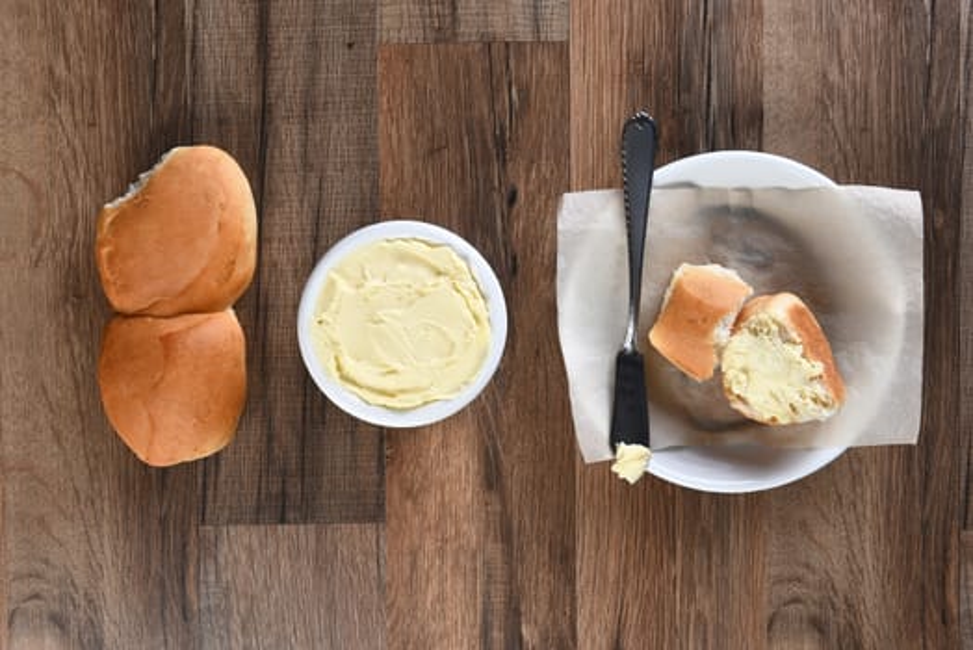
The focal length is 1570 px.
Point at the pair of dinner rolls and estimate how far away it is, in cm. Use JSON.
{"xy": [177, 303], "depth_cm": 80.4}
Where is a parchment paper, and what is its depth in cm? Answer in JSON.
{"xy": [769, 257], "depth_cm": 81.5}
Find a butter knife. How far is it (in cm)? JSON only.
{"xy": [635, 253], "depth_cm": 79.6}
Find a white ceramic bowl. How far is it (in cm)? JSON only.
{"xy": [431, 407], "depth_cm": 80.1}
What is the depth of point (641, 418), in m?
0.803
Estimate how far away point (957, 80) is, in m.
0.845
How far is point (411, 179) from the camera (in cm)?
84.5
